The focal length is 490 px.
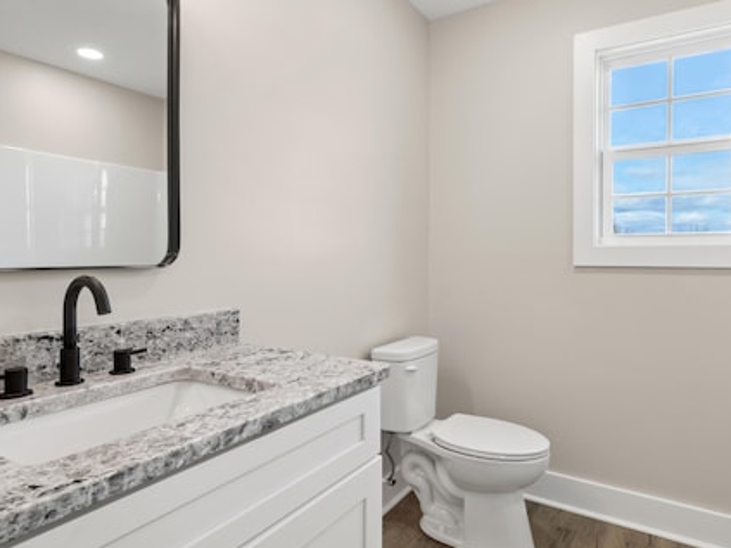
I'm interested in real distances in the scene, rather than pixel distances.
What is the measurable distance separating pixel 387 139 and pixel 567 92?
89 cm

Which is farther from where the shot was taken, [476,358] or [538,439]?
[476,358]

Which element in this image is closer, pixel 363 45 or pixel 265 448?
pixel 265 448

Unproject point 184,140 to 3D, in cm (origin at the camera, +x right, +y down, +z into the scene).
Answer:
(-53, -39, 142)

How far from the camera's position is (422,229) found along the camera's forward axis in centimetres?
268

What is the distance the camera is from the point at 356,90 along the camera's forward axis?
2132 mm

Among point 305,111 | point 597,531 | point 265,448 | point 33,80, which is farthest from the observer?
point 597,531

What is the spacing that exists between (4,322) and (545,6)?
2515 mm

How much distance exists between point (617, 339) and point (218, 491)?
1.97 meters

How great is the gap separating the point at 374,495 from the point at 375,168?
1468 millimetres

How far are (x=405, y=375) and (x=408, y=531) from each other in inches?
26.7

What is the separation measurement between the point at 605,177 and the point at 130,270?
81.5 inches

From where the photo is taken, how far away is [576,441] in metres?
2.35

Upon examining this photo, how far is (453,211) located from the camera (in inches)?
104

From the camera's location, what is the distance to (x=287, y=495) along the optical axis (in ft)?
3.22

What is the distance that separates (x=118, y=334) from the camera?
126cm

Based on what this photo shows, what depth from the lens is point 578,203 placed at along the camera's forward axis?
2258 mm

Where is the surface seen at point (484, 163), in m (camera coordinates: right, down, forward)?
(0.63, -0.59, 2.53)

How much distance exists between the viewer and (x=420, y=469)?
7.36 feet

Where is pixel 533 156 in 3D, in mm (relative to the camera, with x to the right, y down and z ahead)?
(840, -590, 2386)

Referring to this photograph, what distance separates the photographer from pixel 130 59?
131cm

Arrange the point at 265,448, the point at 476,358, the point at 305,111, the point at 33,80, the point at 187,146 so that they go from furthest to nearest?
the point at 476,358, the point at 305,111, the point at 187,146, the point at 33,80, the point at 265,448

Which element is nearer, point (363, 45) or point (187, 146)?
point (187, 146)
